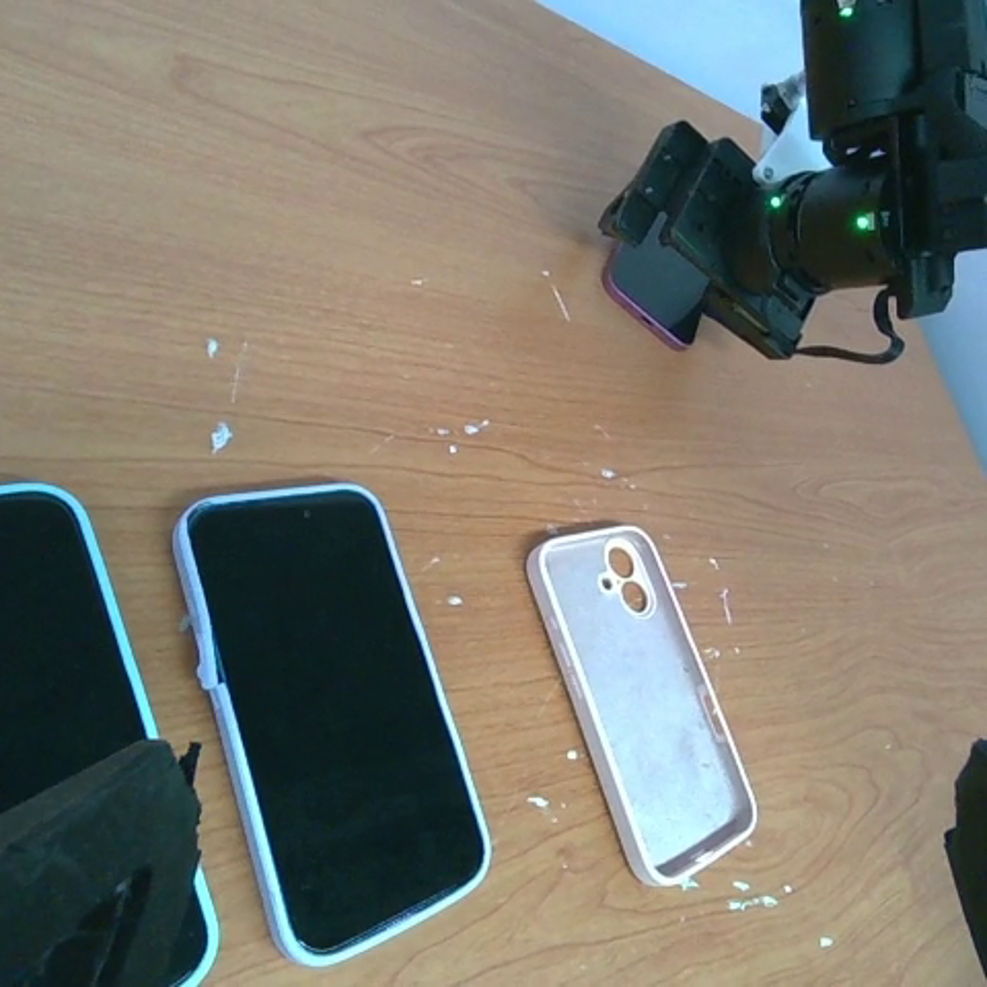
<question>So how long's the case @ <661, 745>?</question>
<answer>15.4 cm</answer>
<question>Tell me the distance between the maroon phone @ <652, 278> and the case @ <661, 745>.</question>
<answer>29.1 cm</answer>
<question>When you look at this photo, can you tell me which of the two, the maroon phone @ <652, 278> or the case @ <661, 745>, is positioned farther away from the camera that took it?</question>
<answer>the maroon phone</answer>
